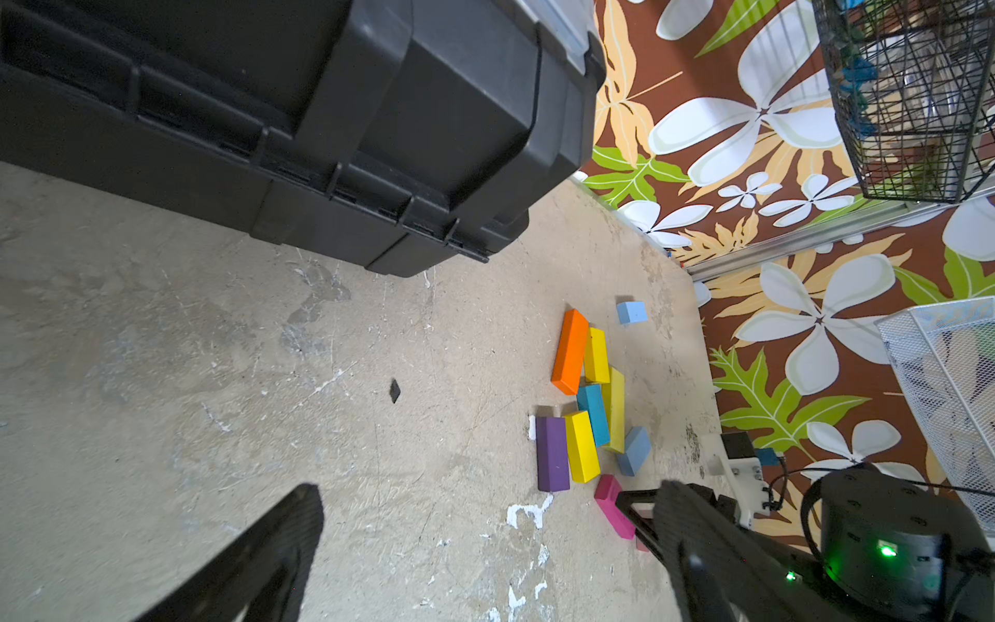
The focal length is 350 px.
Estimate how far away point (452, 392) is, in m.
0.28
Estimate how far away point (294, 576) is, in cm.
8.4
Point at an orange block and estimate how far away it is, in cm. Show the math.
Position in the image: (568, 364)
Edges: (563, 392), (578, 311)
Span in the image = √((578 − 563)² + (392 − 311)²) = 82 px
Physical span ≈ 9.1 cm
Distance from the camera = focal length × physical span ÷ span in the image = 350 × 9.1 ÷ 82 = 38.8 cm
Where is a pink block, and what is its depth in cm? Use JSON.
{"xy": [609, 489], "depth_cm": 37.1}
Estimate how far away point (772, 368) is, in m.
0.70
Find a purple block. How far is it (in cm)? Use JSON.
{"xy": [551, 426], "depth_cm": 33.0}
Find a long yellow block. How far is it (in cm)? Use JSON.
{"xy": [613, 392], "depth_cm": 41.9}
